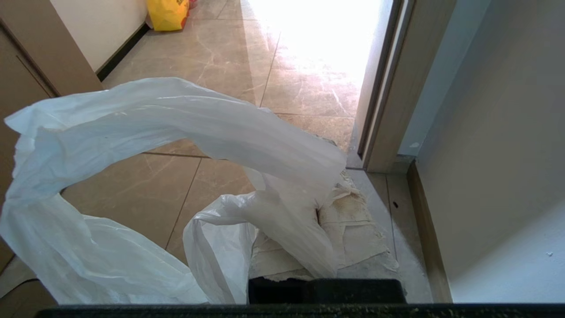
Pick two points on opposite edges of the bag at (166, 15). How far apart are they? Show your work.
True size ≈ 20.0 cm
Edge pixels: (149, 15), (187, 15)
Apparent size = 187 - 149 = 38 px
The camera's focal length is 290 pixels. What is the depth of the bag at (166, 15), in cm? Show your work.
Distance from the camera = focal length * true size / apparent size = 290 * 20.0 / 38 = 152.6 cm
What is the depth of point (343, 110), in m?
1.137
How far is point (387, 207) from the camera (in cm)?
84.2
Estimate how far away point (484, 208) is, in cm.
53.1
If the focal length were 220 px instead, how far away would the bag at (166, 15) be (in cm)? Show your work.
Distance from the camera = focal length * true size / apparent size = 220 * 20.0 / 38 = 115.8 cm
